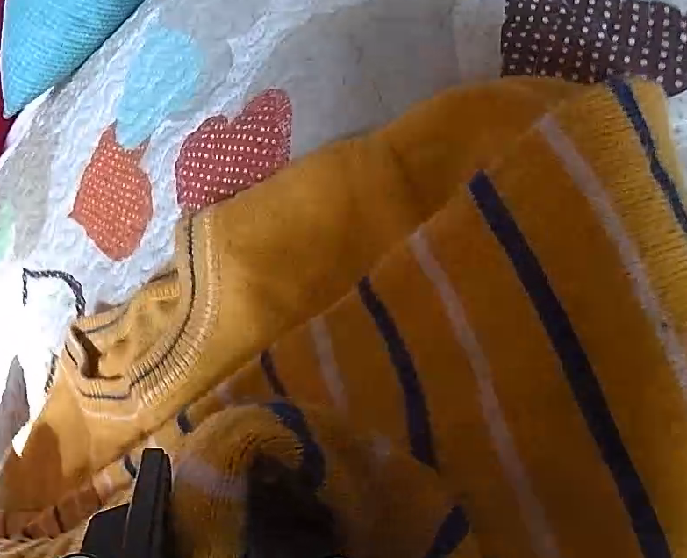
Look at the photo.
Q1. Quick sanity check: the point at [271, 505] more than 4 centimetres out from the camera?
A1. yes

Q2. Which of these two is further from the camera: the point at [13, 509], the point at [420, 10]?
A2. the point at [13, 509]

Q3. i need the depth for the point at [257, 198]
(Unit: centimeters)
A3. 20 centimetres

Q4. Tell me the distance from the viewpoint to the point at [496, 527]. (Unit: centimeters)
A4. 10 centimetres

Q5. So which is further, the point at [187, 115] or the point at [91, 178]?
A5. the point at [91, 178]

